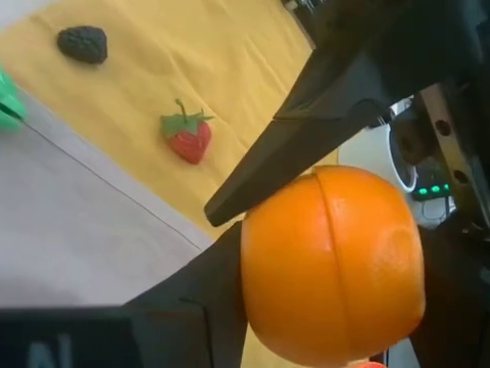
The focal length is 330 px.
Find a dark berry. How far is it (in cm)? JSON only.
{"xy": [82, 41], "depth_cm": 20.7}
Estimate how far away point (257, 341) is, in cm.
27.7
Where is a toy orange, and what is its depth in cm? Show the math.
Location: (334, 259)
Edge pixels: (242, 270), (422, 262)
Size in the image = sqrt((422 - 242)^2 + (270 - 262)^2) = 180 px
Real size ≈ 4.3 cm
Distance = focal length * real size / size in the image = 330 * 4.3 / 180 = 7.9 cm
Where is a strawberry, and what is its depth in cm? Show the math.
Location: (186, 129)
Edge pixels: (160, 119), (208, 144)
Size in the image = sqrt((208 - 160)^2 + (144 - 119)^2) = 54 px
Real size ≈ 4.1 cm
Distance = focal length * real size / size in the image = 330 * 4.1 / 54 = 25.1 cm
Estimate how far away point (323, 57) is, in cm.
11.4
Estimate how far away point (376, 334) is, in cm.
7.7
